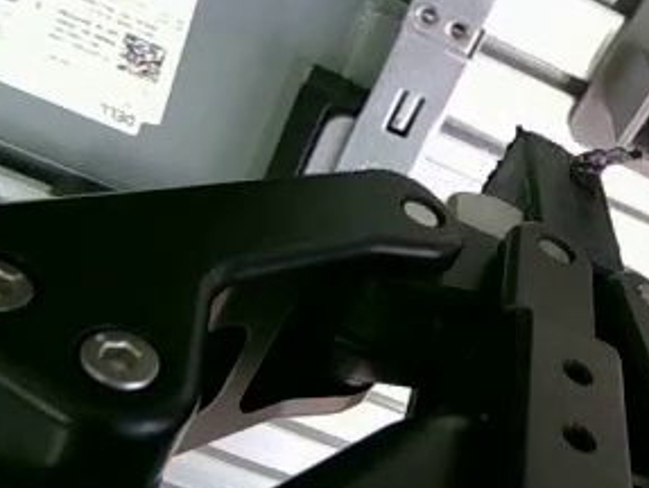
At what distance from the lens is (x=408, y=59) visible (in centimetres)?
19.1

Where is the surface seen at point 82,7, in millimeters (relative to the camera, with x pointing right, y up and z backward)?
(-54, 54, -216)

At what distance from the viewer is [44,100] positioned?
230 millimetres

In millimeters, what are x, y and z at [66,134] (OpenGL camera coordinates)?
(-62, 27, -234)

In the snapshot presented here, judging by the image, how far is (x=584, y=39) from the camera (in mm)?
352

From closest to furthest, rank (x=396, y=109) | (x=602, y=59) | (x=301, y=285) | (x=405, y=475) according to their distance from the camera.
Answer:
(x=405, y=475) → (x=301, y=285) → (x=396, y=109) → (x=602, y=59)

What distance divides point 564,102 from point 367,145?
0.191 metres

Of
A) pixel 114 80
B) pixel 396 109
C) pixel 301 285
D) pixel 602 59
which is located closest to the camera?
pixel 301 285

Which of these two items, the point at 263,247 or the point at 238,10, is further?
the point at 238,10

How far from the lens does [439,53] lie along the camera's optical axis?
0.189 meters

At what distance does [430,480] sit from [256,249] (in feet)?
0.102

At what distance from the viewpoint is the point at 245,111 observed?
22.1 centimetres

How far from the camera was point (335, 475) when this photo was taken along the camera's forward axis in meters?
0.078

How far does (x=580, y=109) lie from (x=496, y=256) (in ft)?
0.865

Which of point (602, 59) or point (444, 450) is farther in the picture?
point (602, 59)

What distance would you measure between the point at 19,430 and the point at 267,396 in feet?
0.126

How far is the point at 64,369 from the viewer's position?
0.075m

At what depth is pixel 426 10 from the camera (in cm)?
18.5

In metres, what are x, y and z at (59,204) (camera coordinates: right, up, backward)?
(-0.025, 0.004, -0.092)

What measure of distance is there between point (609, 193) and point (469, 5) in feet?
0.742

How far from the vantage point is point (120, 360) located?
78mm

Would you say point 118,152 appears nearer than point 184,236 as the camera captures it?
No
